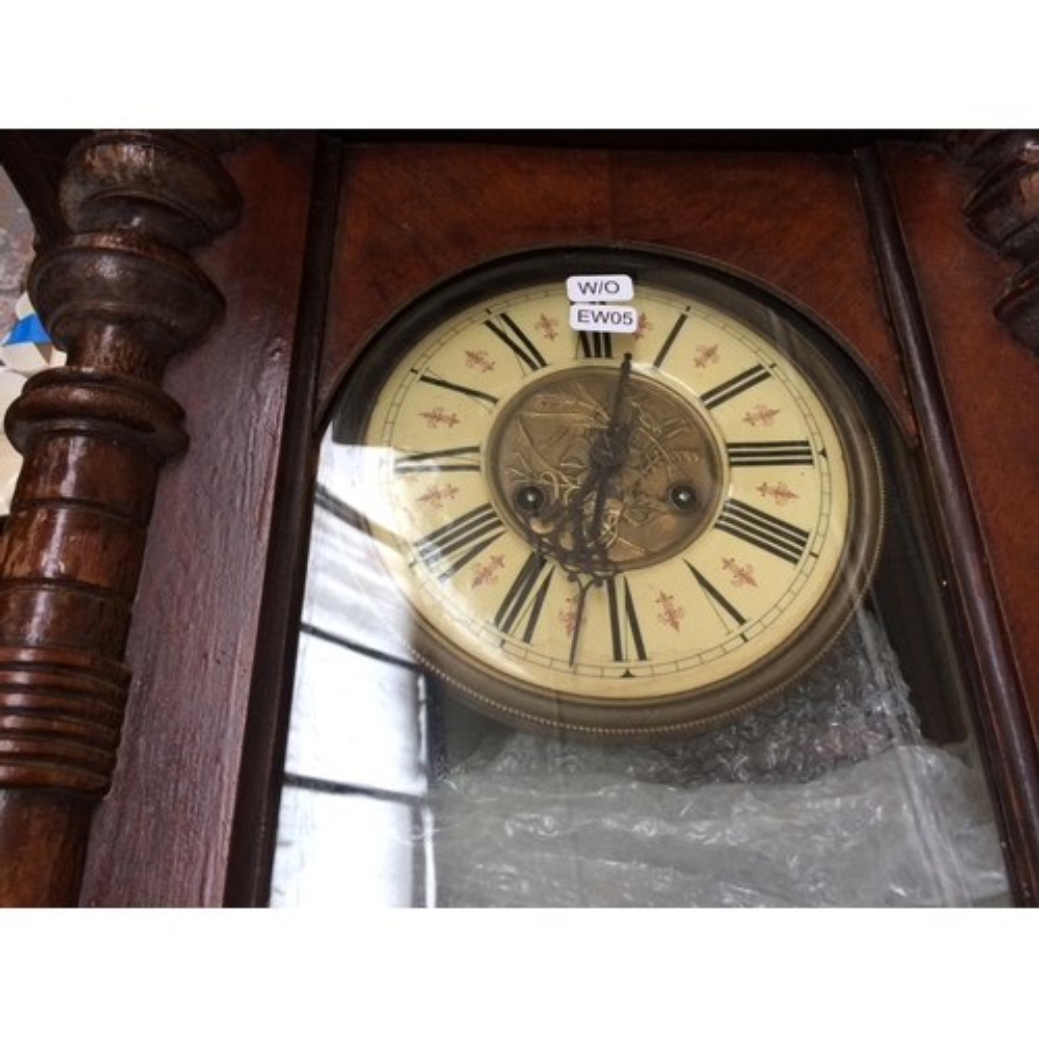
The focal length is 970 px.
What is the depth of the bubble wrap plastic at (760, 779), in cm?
28.2
